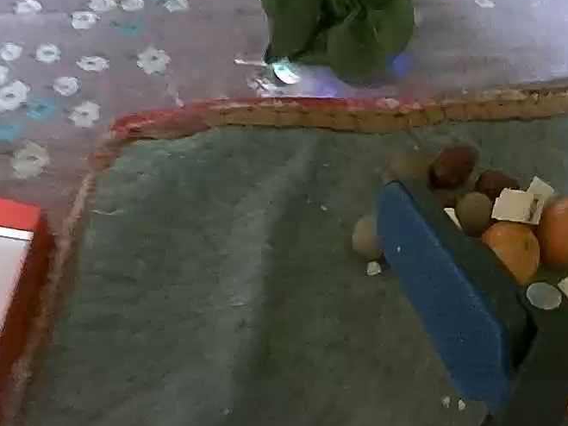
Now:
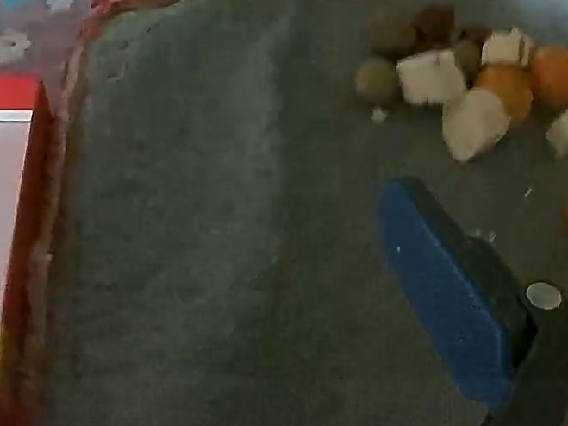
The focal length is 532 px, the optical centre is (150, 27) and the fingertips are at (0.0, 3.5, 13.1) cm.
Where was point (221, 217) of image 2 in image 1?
[193, 361]
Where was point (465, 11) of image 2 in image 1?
[490, 149]
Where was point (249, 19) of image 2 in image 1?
[262, 156]
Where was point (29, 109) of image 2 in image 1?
[30, 233]
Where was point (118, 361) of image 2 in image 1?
out of view
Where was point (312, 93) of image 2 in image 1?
[311, 240]
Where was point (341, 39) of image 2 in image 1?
[354, 180]
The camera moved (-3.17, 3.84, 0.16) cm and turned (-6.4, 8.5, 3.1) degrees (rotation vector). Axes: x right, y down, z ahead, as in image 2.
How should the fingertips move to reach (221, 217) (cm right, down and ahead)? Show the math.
Same point in image 1: (193, 361)
Lens distortion: large, but it mostly cancels out here
Without the rotation = (193, 361) rotated by (6.4, -8.5, -3.1) degrees = (129, 282)
Disparity in x = 129 − 221 = -92 px
Pixels from centre = 129 − 150 = -21 px
Depth = (focal length × move right − pixels from centre × move ahead) / disparity = (532 × (-3.17) − (-21) × 0.16) / (-92) = (-1686.44 − (-3.36)) / (-92) = -1683.08 / (-92) = 18.3 cm
Right of the camera ≈ 2.6 cm
Down from the camera ≈ 6.9 cm
Offset = (right, down, depth) − fingertips = (2.6, 6.9, 18.3) − (0.0, 3.5, 13.1) = (2.6, 3.4, 5.2) cm
Between the fingers? no
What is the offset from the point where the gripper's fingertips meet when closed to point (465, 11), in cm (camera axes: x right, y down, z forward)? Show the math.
Same point in image 1: (490, 149)
Lens distortion: too large to triangulate
Depth by eye ≈ 27.4 cm
Right of the camera ≈ 18.5 cm
Down from the camera ≈ -0.9 cm
Offset = (right, down, depth) − fingertips = (18.5, -0.9, 27.4) − (0.0, 3.5, 13.1) = (18.5, -4.4, 14.3) cm
Between the fingers? no
